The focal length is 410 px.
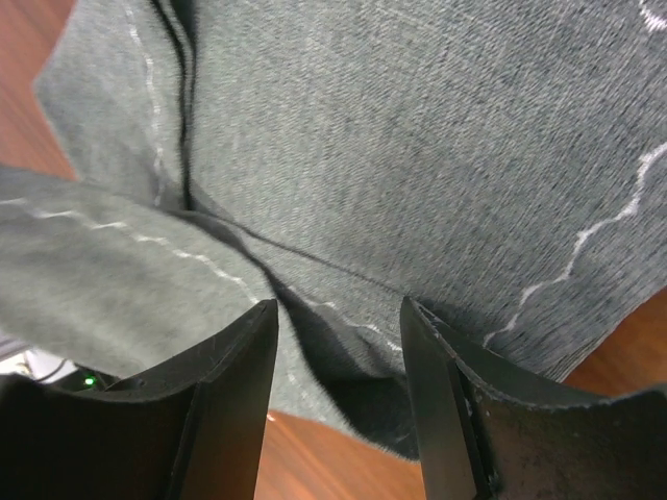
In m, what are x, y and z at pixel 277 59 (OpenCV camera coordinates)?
(-0.023, -0.071, 0.147)

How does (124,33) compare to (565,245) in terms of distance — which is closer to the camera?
(565,245)

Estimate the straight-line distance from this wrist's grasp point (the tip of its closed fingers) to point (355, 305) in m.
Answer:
0.020

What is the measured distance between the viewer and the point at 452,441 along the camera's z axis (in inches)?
3.15

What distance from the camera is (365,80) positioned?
12.9cm

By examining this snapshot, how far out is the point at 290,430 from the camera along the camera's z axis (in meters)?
0.250

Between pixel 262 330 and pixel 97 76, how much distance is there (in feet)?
0.668

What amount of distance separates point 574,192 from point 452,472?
0.074 metres

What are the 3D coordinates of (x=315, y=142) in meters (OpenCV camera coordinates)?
(-0.010, -0.042, 0.151)

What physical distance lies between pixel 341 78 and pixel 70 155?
0.736ft

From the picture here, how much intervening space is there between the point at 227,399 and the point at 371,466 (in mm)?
151

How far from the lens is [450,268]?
0.441 feet

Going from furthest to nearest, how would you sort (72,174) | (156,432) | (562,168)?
(72,174) → (562,168) → (156,432)

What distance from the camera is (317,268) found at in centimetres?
17.5

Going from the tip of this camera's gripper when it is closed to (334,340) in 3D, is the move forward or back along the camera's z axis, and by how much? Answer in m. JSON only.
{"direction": "forward", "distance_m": 0.033}

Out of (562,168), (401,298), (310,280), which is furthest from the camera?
(310,280)

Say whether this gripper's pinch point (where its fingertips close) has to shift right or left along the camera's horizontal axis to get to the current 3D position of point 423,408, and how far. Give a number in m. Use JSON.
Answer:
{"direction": "right", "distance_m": 0.023}

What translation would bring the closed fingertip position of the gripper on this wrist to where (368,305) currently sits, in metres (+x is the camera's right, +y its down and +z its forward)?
(0.012, 0.002, 0.014)

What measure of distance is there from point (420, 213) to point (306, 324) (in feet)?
0.271

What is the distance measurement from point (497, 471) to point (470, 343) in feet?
0.126

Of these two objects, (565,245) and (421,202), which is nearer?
(565,245)

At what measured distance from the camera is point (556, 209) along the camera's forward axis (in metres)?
0.108

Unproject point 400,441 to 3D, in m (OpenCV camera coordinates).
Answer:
(0.023, 0.071, 0.157)

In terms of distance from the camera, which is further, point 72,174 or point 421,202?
point 72,174

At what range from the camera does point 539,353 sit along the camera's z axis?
125 mm

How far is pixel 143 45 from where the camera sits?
0.189 metres

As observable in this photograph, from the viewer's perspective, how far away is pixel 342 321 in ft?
0.580
